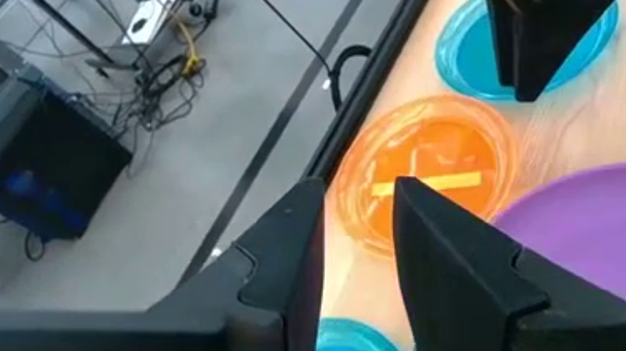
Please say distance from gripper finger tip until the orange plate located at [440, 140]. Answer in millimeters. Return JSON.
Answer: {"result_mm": 373}
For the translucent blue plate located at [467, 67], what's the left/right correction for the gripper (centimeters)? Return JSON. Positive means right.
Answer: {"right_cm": 13.1}
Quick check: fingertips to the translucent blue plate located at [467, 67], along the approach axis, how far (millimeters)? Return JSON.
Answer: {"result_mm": 394}
